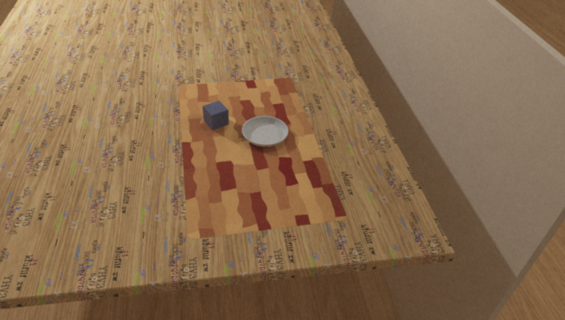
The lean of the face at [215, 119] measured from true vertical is 1°.
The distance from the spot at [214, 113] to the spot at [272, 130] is 15.7cm.
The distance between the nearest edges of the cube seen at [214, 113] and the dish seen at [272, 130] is 4.4cm.
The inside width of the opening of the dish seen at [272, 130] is 11.3cm.
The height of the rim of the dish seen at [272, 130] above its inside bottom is 1.5cm.
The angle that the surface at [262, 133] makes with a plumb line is 90°.
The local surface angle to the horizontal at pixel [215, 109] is 1°.
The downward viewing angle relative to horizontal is 42°.
